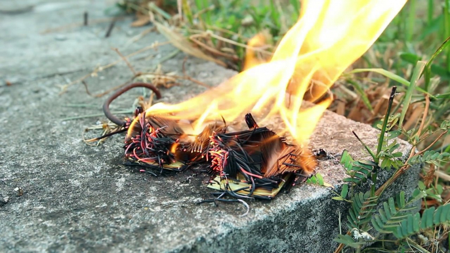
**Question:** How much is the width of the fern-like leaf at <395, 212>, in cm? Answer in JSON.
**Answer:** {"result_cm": 1.5}

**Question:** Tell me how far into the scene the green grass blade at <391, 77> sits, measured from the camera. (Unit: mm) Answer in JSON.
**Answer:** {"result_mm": 503}

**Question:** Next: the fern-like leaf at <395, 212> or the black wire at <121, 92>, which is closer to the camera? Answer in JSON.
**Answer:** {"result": "fern-like leaf"}

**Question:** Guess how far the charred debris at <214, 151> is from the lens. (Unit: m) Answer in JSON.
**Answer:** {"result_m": 0.437}

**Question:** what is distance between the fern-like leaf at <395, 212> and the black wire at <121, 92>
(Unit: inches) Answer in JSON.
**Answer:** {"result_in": 9.5}

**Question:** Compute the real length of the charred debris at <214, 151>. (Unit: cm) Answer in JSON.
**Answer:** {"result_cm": 14.3}

